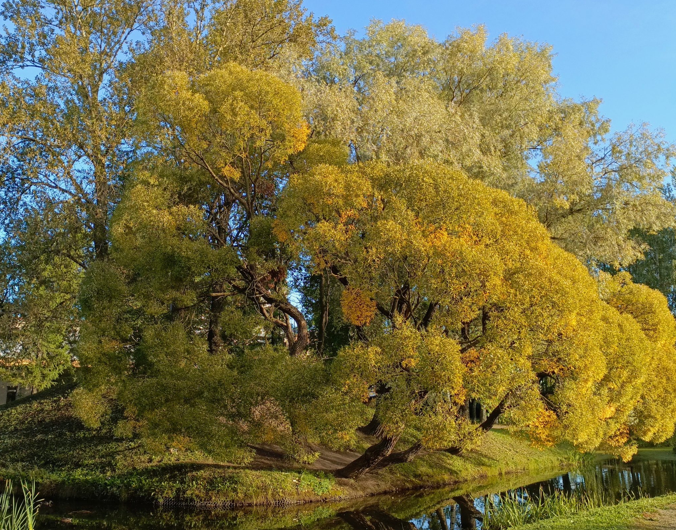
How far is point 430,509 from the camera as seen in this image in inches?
702

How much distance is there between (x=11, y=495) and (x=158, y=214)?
8254 millimetres

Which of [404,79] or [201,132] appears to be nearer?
[201,132]

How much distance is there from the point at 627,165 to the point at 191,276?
18.0 m

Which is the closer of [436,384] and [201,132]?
[436,384]

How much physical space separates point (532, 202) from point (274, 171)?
1054 cm

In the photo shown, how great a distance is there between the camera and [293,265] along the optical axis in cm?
2229

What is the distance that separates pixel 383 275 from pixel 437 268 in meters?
1.88

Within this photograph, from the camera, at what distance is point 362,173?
16.3 meters

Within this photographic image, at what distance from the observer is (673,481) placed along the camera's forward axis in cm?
2152

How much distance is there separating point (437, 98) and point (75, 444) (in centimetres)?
1869

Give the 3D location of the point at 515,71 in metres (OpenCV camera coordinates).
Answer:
(7.75, -8.48, 25.93)

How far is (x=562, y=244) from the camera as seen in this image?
23655 millimetres

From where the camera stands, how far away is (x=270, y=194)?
20.6 metres

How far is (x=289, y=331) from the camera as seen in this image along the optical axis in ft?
67.9

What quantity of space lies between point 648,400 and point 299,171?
14.7 m

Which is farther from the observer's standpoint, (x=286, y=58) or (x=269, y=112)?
(x=286, y=58)

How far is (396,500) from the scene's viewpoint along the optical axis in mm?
19167

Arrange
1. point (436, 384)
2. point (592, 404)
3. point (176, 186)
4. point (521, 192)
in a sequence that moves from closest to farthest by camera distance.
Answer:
point (436, 384) → point (592, 404) → point (176, 186) → point (521, 192)

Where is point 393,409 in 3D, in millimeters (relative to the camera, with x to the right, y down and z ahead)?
(1334, 3474, 14393)

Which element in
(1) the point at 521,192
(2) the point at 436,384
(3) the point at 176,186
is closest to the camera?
(2) the point at 436,384

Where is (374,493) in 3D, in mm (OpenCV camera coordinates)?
(1222, 7666, 20057)

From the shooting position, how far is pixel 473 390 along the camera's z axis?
14063 millimetres
